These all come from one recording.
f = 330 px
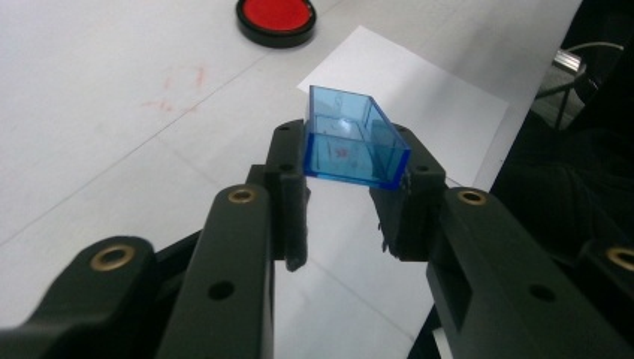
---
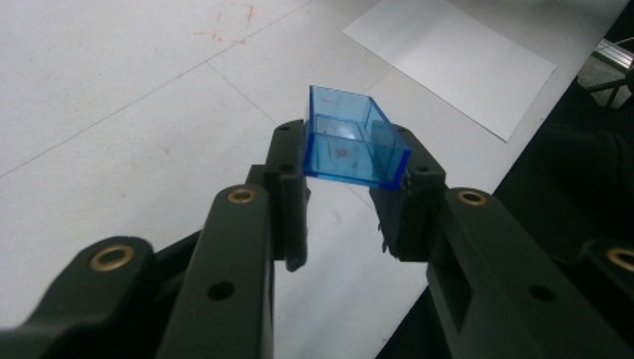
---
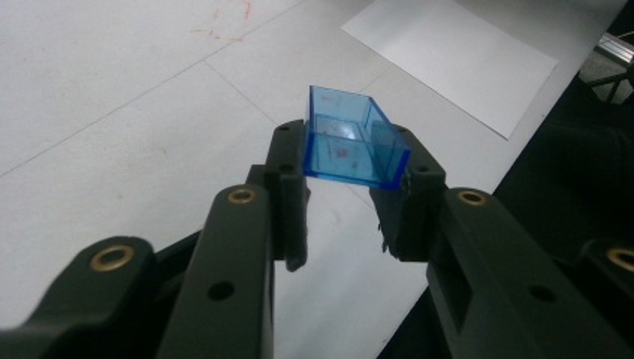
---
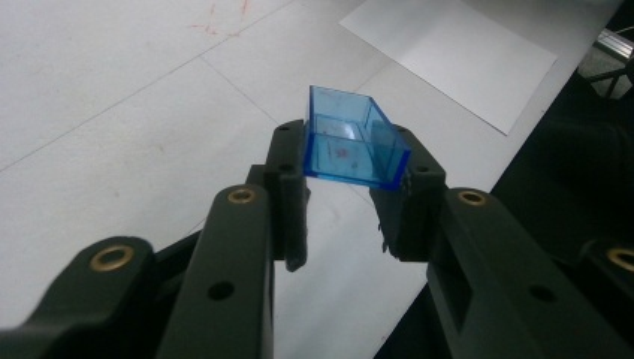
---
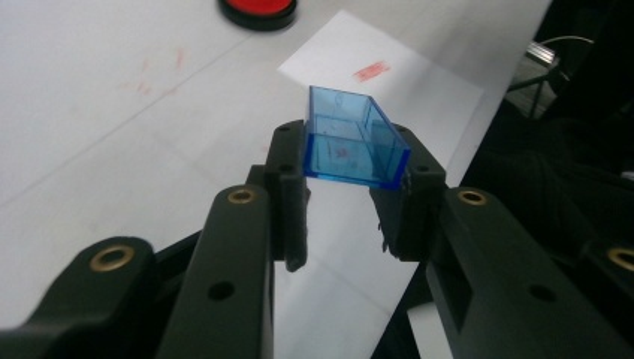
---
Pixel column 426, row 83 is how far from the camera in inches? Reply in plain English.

It's about 10.9 inches away.

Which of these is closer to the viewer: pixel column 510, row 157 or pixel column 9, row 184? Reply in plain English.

The nearer one is pixel column 9, row 184.

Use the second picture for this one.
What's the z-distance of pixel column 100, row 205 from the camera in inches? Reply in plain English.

Somewhere near 6.7 inches.

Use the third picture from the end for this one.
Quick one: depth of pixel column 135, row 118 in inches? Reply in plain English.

I'd estimate 7.6 inches.

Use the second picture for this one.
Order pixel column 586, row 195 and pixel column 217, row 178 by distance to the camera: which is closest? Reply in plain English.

It looks like pixel column 217, row 178 is nearer.

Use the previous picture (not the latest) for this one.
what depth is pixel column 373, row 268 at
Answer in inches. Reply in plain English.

The camera is 6.7 inches from pixel column 373, row 268.

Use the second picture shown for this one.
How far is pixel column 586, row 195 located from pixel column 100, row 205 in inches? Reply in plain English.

The distance is about 11.7 inches.

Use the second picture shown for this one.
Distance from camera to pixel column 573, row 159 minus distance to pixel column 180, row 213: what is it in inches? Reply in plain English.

2.0 inches farther.

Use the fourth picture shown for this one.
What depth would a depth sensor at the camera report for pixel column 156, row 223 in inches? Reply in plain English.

Maybe 6.6 inches.

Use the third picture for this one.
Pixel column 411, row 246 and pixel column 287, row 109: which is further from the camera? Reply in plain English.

Pixel column 287, row 109 is further.

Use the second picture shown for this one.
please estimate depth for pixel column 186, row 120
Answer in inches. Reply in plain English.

About 7.9 inches from the camera.

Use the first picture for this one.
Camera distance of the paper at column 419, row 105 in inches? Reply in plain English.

I'd estimate 10.3 inches.

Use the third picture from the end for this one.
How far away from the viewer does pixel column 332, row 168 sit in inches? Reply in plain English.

Maybe 3.6 inches.

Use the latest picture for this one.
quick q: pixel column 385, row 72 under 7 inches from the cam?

Nope.

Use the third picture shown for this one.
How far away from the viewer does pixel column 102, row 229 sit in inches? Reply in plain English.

Roughly 6.4 inches.

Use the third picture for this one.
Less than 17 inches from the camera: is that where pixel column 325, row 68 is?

Yep.

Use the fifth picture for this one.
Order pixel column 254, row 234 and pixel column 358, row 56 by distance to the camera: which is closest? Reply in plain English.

Pixel column 254, row 234, by the look of it.

